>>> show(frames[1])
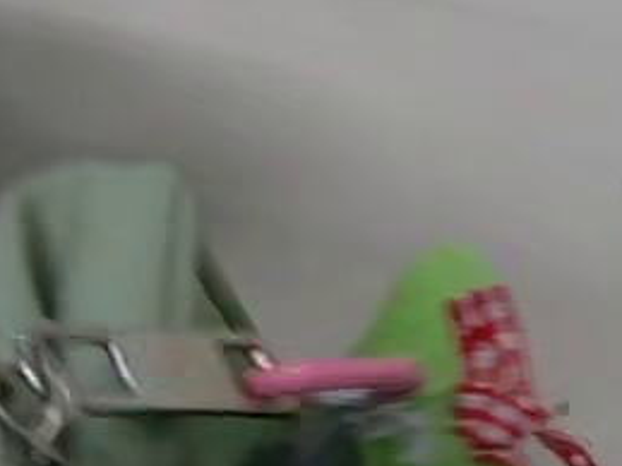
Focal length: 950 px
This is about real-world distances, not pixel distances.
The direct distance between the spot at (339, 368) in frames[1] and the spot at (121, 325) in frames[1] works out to 25 mm.
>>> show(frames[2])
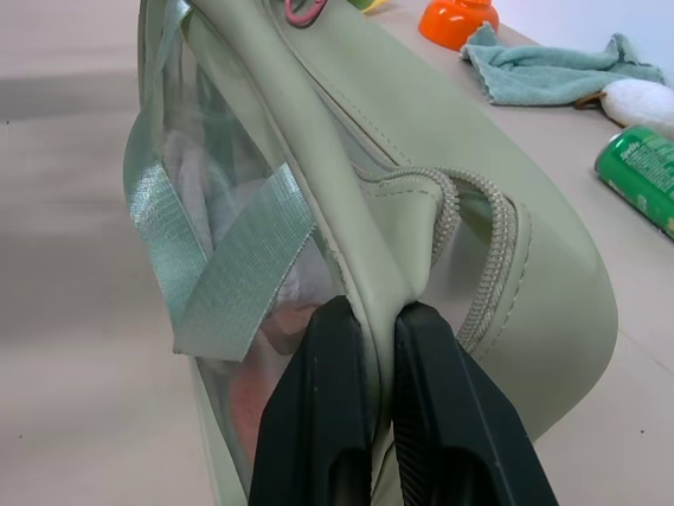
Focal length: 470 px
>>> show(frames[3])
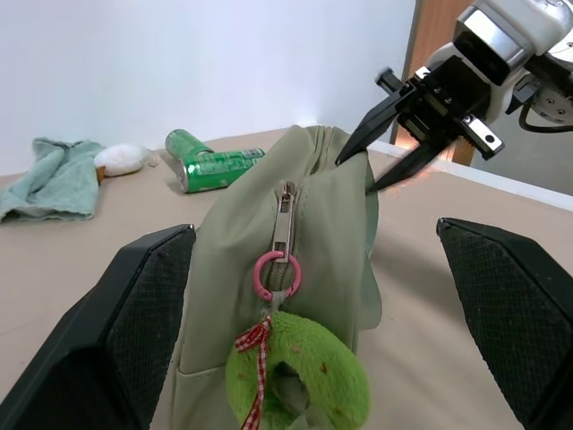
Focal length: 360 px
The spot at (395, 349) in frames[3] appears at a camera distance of 280 mm.
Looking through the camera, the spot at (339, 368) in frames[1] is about 101 mm away.
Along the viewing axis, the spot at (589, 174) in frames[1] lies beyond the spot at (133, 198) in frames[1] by 197 mm.
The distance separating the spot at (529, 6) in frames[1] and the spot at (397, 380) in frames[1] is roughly 270 mm.
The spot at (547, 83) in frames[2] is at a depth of 549 mm.
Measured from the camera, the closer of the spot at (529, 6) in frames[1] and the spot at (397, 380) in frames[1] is the spot at (397, 380) in frames[1].
